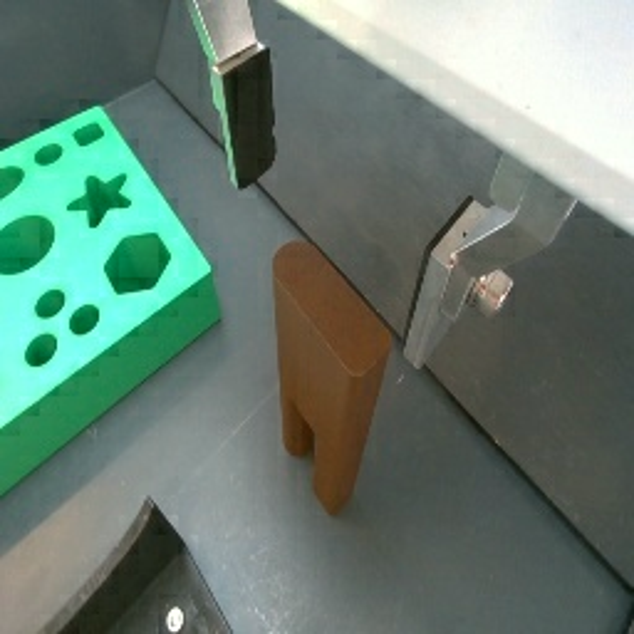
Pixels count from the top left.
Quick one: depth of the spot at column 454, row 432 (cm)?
30.6
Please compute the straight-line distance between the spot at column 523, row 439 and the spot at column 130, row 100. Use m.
0.529
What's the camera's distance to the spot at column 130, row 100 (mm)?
501
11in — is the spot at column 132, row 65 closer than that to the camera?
no
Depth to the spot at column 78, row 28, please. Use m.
0.451
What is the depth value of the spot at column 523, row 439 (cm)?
28.3
